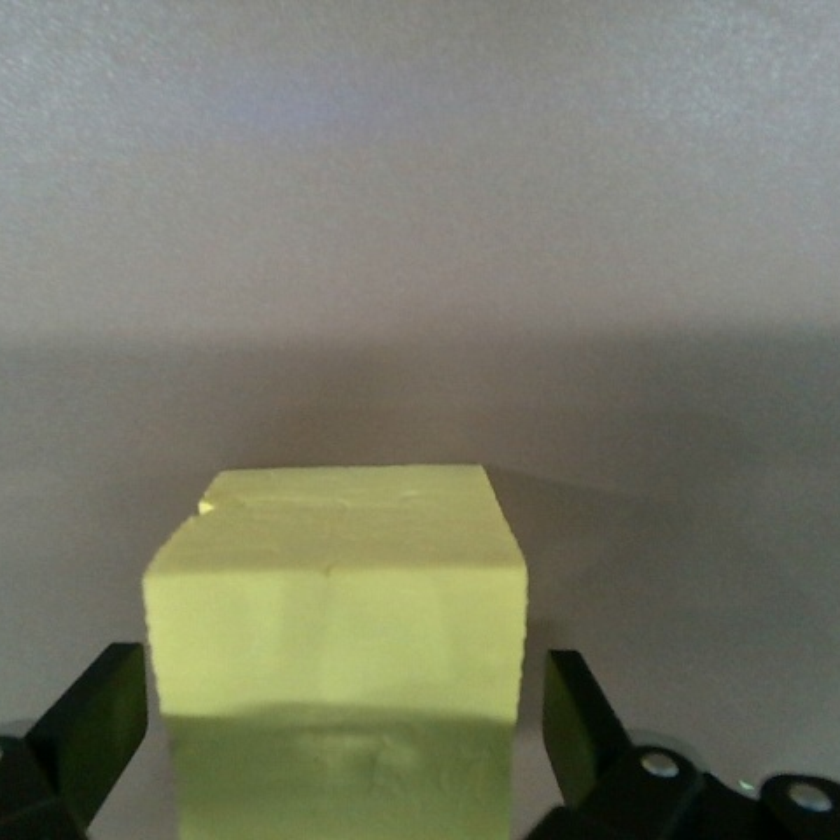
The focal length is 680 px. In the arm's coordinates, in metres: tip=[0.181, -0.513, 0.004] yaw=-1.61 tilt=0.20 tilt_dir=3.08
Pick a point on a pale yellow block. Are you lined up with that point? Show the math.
Pale yellow block: pixel (336, 632)
Where the gripper would land: (349, 652)
Offset right in the picture ≈ 0.002 m
Offset up in the picture ≈ 0.044 m
Picture right, in the arm's axes = (cos(yaw), sin(yaw)) = (cos(-1.61), sin(-1.61)) = (-0.039, -0.999)
Picture up, in the arm's axes = (-sin(yaw), cos(yaw)) = (0.999, -0.039)
Move = offset right · picture right + offset up · picture up = 0.002 · (-0.039, -0.999) + 0.044 · (0.999, -0.039) = (0.044, -0.004) m
Target = tip + move = (0.181, -0.513) + (0.044, -0.004) = (0.225, -0.517) m
Length of the move = √(0.044² + (-0.004)²) = 0.044 m
Lined up (within 0.02 m)? 0.044 ≥ 0.02, so no
